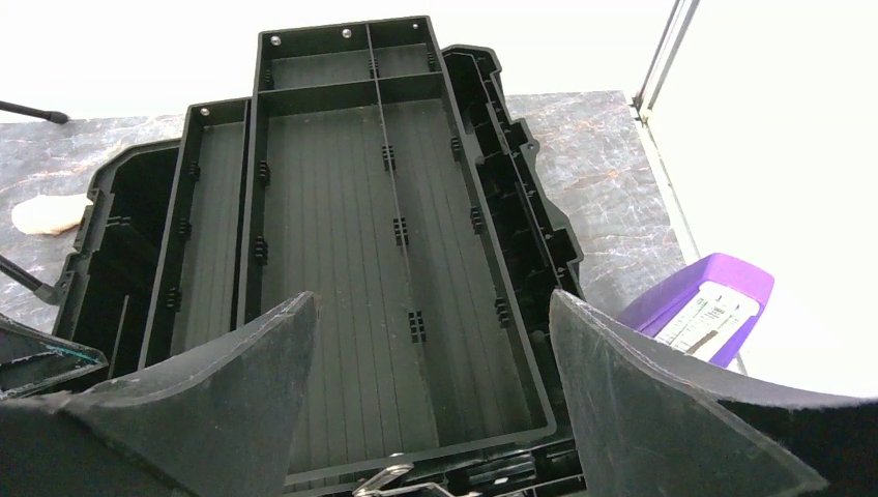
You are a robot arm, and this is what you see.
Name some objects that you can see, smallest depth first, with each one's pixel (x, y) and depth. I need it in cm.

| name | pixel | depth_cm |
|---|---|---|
| purple plastic bottle | [706, 310] | 29.8 |
| black plastic tray | [194, 296] | 30.0 |
| black plastic tray | [360, 194] | 32.9 |
| black plastic toolbox | [387, 177] | 33.7 |
| black plastic tray | [106, 286] | 40.1 |
| beige object | [39, 214] | 55.4 |

